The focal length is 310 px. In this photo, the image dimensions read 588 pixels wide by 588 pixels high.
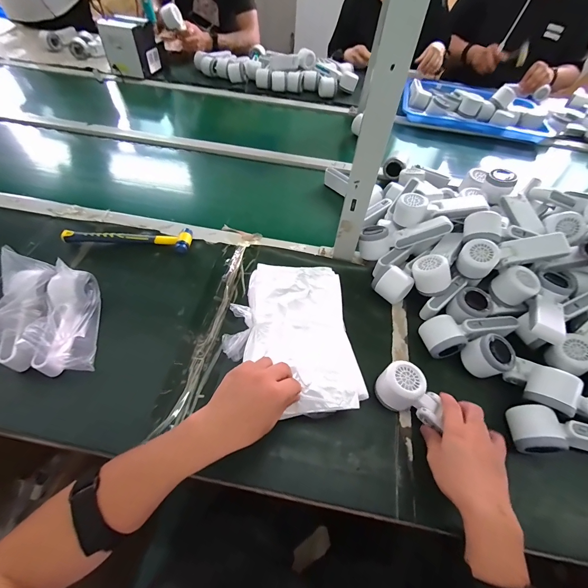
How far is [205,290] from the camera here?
1.859ft

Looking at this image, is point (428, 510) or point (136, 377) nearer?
point (428, 510)

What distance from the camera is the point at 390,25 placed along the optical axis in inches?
12.99

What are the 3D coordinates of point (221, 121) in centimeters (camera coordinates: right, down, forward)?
(-33.3, -79.0, 140.8)

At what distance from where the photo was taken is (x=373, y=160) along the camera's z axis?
1.462 feet

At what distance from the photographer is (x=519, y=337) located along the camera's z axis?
0.525 meters

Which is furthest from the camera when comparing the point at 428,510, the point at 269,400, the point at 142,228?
the point at 142,228

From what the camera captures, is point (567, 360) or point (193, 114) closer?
point (567, 360)

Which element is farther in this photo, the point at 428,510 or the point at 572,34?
the point at 572,34

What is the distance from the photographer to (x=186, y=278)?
57.9 centimetres

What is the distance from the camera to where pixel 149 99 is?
1.143m

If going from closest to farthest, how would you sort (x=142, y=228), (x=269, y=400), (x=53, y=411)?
(x=269, y=400) < (x=53, y=411) < (x=142, y=228)

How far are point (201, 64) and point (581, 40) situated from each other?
154.0 cm

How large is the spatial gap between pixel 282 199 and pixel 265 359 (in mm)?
727

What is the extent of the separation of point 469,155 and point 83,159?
1846mm

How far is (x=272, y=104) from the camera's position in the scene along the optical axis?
1135 mm

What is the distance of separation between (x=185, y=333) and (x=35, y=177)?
1637mm

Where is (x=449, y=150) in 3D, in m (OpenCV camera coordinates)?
(0.535, -0.495, 1.057)

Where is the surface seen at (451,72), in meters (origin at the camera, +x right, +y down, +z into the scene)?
(0.716, -1.009, 1.397)

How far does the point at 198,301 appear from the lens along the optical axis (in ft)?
1.813

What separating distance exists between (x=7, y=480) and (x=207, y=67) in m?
1.382

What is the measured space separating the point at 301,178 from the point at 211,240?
40.7 centimetres

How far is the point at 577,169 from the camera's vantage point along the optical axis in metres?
1.037
